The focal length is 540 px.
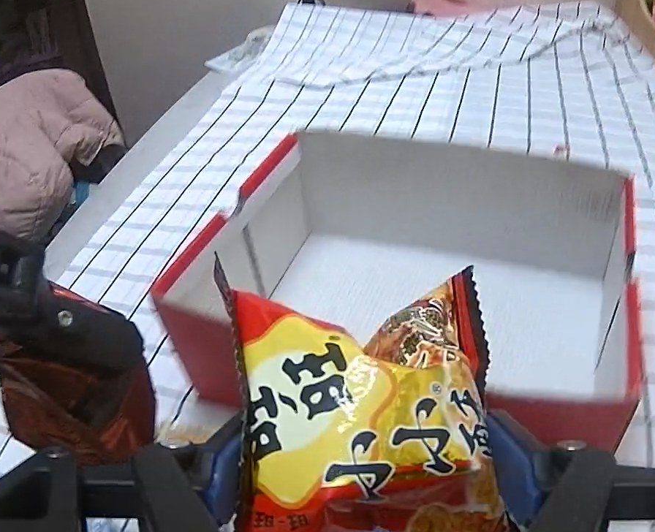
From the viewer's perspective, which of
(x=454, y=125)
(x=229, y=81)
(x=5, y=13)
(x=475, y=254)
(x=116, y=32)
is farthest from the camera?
(x=5, y=13)

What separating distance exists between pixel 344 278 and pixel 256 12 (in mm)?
934

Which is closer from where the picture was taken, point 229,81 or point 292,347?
point 292,347

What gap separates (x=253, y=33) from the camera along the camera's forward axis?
41.42 inches

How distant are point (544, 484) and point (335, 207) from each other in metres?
0.419

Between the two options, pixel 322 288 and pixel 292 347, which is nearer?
pixel 292 347

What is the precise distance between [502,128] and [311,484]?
2.062 feet

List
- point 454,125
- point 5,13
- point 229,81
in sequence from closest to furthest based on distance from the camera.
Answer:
point 454,125 < point 229,81 < point 5,13

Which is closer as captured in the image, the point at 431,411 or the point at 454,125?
the point at 431,411

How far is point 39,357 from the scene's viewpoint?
151 mm

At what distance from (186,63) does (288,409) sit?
1.330 metres

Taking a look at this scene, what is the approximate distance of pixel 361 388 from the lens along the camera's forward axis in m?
0.122

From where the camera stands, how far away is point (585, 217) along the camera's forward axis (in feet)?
1.304

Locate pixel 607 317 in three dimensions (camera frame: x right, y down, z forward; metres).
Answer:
(0.208, 0.037, 0.367)

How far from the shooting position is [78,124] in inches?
44.42

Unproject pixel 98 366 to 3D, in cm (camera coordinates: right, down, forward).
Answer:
(-7.3, 3.1, 16.0)

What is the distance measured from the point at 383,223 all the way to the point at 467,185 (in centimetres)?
8.9

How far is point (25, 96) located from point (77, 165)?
0.692 ft

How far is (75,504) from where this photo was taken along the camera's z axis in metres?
0.072

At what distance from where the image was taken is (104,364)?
0.161 meters

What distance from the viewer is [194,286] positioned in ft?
1.176

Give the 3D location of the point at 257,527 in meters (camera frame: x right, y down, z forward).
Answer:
(-0.016, 0.056, 0.108)

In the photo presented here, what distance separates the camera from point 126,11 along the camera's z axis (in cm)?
121.3
